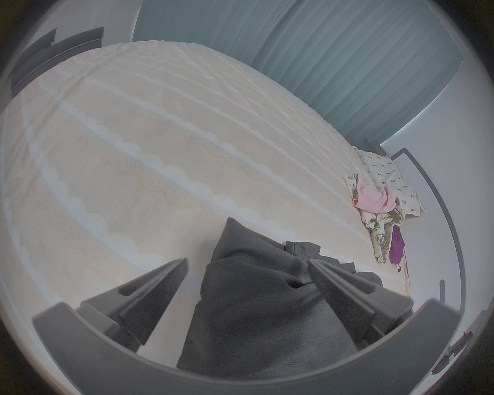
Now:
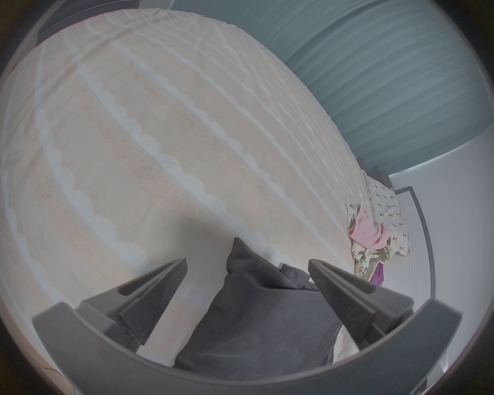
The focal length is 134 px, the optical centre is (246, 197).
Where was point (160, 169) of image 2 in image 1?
[143, 166]
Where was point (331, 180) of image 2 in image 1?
[320, 157]
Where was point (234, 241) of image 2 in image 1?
[227, 221]
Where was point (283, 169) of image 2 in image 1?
[265, 151]
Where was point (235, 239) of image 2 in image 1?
[228, 219]
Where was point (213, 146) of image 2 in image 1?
[189, 140]
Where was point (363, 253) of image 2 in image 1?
[374, 220]
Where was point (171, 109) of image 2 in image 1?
[147, 119]
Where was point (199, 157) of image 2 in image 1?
[177, 151]
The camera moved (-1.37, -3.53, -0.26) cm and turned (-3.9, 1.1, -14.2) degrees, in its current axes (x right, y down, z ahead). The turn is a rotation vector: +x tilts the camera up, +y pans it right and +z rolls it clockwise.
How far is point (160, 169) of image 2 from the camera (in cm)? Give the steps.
Same point in image 1: (143, 166)
Lens distortion: too large to triangulate
Estimated depth ≈ 10.4 cm
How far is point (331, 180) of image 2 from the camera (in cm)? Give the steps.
Same point in image 1: (320, 157)
Lens distortion: too large to triangulate
Estimated depth ≈ 33.7 cm
